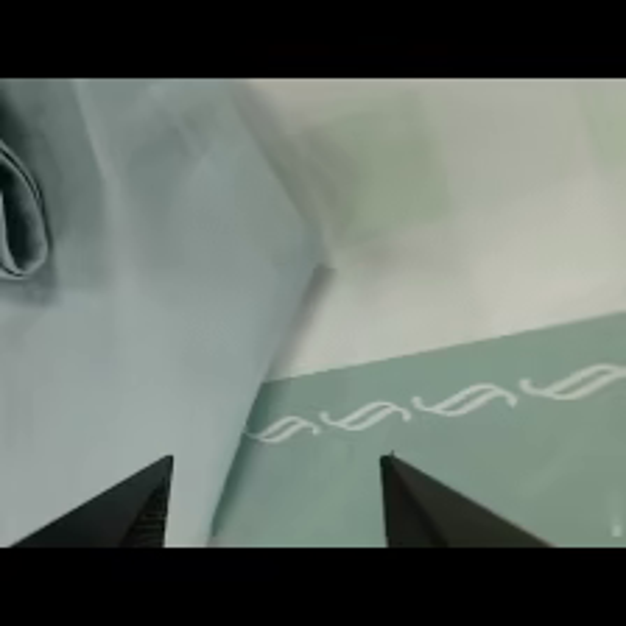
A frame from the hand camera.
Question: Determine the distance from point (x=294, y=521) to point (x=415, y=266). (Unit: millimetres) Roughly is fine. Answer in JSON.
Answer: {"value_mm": 117}

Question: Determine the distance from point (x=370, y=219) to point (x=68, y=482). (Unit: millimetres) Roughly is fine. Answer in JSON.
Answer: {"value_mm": 203}

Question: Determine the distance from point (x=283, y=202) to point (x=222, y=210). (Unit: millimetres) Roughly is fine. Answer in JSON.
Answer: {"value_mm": 25}

